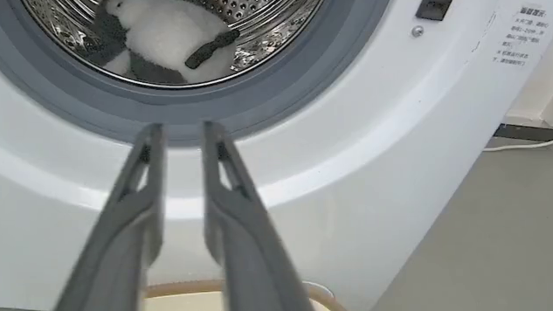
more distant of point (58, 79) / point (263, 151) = point (263, 151)
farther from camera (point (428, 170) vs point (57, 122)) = point (428, 170)
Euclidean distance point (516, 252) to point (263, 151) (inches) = 26.4
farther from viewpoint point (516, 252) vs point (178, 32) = point (516, 252)
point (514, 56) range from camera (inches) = 14.4
